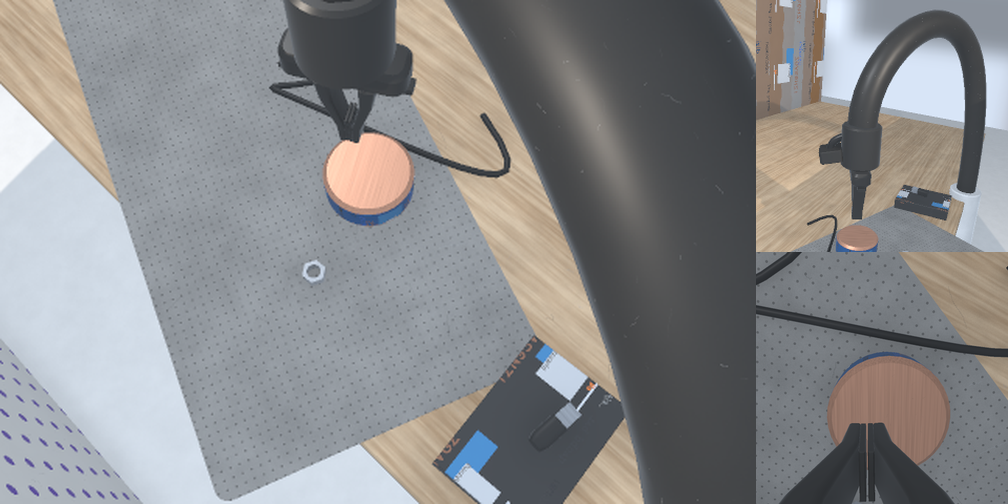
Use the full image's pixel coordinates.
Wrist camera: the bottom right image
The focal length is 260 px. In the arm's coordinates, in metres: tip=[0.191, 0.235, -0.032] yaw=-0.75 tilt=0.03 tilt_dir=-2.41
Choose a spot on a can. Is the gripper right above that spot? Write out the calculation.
Can: pixel (892, 403)
Going straight down, the gripper lands at: (867, 409)
Offset right in the picture ≈ 0.017 m
Offset up in the picture ≈ 0.004 m
Picture right, in the arm's axes = (cos(yaw), sin(yaw)) = (cos(-0.75), sin(-0.75)) = (0.732, -0.682)
Picture up, in the arm's axes = (-sin(yaw), cos(yaw)) = (0.682, 0.732)
Move = offset right × picture right + offset up × picture up = 0.017 × (0.732, -0.682) + 0.004 × (0.682, 0.732) = (0.015, -0.009) m
New position = tip + move = (0.191, 0.235) + (0.015, -0.009) = (0.206, 0.226) m
Length of the move = √(0.015² + (-0.009)²) = 0.017 m
Lined up (within 0.02 m)? 0.017 < 0.02, so yes
